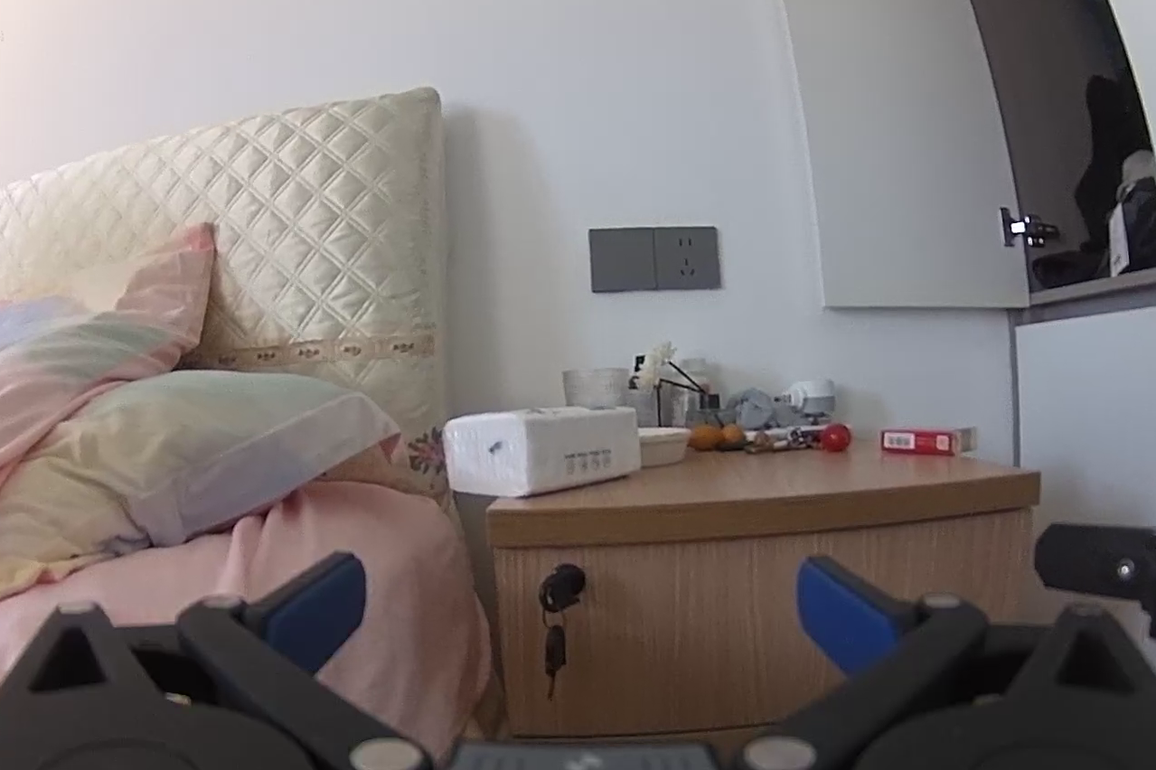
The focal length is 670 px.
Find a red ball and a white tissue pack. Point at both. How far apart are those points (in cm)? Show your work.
Red ball: at (836, 438), depth: about 65.0 cm
White tissue pack: at (544, 450), depth: about 46.9 cm
Difference across the image: about 28.3 cm
Depth difference = 65.0 - 46.9 = 18.1 cm
Straight-line distance = sqrt(difference across the image^2 + depth difference^2) = sqrt(28.3^2 + 18.1^2) = 33.6 cm
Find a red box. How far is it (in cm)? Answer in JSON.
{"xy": [924, 441], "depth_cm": 56.9}
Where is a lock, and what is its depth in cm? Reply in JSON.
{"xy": [561, 581], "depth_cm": 41.0}
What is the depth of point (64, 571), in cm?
27.2
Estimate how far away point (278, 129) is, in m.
0.75
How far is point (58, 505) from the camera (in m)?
0.30
